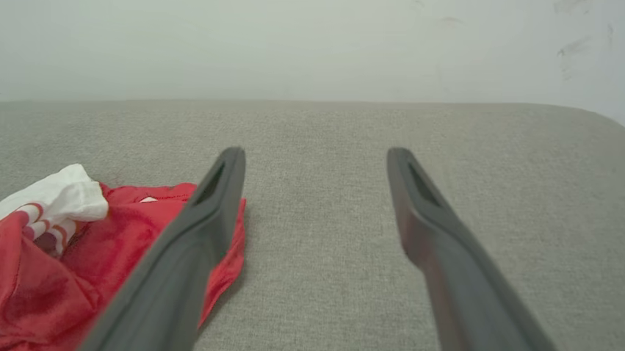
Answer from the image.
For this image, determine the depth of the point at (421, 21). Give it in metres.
0.556 m
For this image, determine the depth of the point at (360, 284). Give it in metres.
0.265 m
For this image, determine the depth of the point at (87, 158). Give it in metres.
0.393 m
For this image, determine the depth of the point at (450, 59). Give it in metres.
0.589 m
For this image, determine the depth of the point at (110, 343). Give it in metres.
0.058 m
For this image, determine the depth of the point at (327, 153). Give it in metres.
0.380 m
